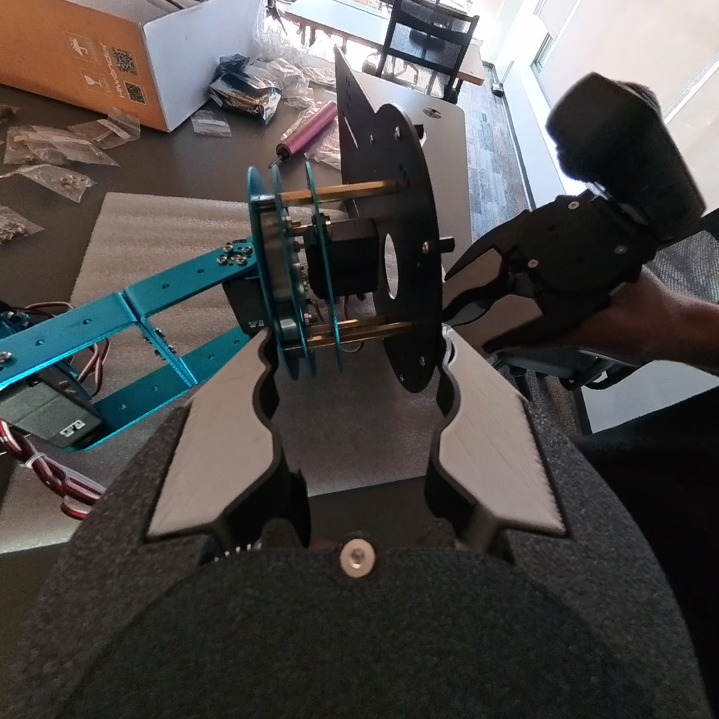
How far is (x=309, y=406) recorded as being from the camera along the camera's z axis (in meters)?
0.219

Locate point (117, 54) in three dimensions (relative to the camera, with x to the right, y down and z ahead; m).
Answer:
(-0.228, -0.287, 0.292)

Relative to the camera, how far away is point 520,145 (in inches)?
125.69

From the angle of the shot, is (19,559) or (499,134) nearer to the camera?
(19,559)

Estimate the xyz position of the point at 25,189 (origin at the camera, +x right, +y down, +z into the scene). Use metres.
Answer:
(-0.285, -0.146, 0.266)

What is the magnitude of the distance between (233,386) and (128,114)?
0.411 meters

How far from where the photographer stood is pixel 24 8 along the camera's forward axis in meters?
0.274

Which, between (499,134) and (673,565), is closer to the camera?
(673,565)

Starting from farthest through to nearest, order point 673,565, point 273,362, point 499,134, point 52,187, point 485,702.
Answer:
point 499,134
point 52,187
point 673,565
point 273,362
point 485,702

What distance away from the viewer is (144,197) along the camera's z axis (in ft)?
0.941

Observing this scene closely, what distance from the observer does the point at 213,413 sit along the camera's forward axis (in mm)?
86

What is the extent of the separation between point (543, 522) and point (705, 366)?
0.277m

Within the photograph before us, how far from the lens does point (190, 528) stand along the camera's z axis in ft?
0.197

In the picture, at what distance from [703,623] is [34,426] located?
33.1cm

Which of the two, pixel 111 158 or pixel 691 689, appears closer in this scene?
pixel 691 689

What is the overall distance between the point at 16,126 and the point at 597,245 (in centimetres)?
51.3

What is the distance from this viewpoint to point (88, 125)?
318 mm

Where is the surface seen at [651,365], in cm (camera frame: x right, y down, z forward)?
(120.9, 2.3, 127.8)

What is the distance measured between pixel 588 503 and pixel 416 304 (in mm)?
105

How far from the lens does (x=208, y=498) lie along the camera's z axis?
0.065 metres

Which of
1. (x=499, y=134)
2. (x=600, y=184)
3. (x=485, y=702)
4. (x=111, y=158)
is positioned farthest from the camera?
(x=499, y=134)

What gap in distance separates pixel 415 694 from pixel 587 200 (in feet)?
0.809

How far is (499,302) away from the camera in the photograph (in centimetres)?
20.8
